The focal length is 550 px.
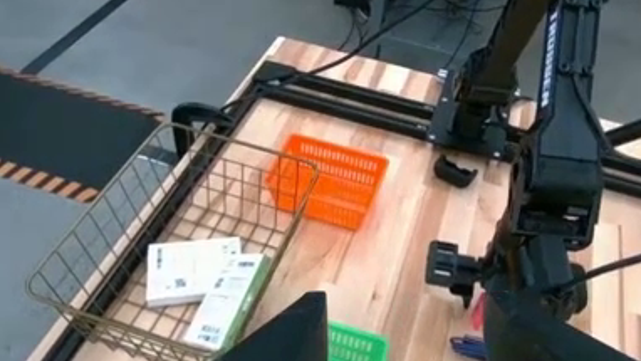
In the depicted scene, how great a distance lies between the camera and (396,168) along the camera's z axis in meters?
0.86

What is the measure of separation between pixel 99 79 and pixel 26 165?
0.53 metres

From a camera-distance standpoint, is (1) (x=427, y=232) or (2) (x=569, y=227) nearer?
(2) (x=569, y=227)

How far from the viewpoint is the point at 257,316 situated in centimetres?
66.7

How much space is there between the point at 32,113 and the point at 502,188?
75.10 inches

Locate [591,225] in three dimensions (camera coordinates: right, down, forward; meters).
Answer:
(0.253, 0.042, 0.486)

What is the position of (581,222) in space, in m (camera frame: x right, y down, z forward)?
(0.245, 0.039, 0.491)

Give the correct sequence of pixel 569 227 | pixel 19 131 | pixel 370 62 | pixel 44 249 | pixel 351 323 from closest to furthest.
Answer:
pixel 569 227, pixel 351 323, pixel 370 62, pixel 44 249, pixel 19 131

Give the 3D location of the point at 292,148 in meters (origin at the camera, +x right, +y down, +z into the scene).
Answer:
(-0.040, -0.047, 0.826)

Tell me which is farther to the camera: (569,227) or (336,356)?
(336,356)

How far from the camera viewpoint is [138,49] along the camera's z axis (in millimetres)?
2496

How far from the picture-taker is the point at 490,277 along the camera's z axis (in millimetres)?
579

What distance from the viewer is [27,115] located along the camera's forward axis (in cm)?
213.8

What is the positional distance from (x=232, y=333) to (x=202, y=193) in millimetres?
270

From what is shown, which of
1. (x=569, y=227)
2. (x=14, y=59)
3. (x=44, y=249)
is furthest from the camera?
(x=14, y=59)

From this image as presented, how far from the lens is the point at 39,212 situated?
5.932 feet

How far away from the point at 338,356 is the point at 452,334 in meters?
0.15

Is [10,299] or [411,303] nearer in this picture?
[411,303]

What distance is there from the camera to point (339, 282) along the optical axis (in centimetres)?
70.6

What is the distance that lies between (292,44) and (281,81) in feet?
0.47

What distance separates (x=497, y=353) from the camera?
0.09 metres

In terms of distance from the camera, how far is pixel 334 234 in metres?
0.76

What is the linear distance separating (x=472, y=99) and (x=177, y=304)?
20.79 inches
